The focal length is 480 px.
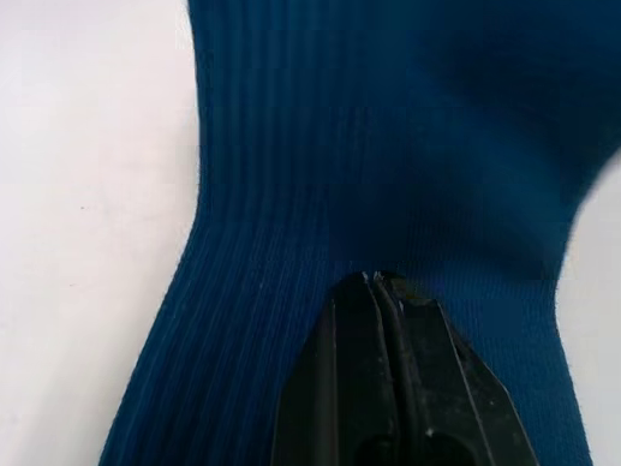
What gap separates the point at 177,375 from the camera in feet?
0.262

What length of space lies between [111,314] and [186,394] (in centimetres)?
3.2

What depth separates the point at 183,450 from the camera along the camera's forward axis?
72 mm

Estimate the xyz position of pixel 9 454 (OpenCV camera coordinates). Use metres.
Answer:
(-0.057, 0.042, 0.090)

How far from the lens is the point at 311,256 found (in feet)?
0.324

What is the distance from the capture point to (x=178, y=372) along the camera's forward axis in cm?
8.0

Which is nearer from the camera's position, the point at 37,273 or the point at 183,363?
the point at 183,363

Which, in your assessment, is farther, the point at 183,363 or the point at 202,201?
the point at 202,201

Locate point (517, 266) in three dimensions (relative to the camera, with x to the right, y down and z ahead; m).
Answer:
(0.042, 0.007, 0.096)

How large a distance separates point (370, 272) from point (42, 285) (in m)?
0.072

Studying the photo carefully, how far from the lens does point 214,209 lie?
4.06 inches

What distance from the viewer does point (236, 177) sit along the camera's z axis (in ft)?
0.336

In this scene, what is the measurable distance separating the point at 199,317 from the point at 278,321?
0.047ft

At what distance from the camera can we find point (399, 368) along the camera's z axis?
2.51 inches

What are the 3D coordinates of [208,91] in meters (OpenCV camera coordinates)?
(-0.022, -0.030, 0.101)

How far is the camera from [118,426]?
3.07 inches

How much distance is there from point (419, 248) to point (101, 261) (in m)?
0.070

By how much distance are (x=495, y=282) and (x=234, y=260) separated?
54mm

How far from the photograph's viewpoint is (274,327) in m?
0.089

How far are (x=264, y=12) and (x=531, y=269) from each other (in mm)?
73
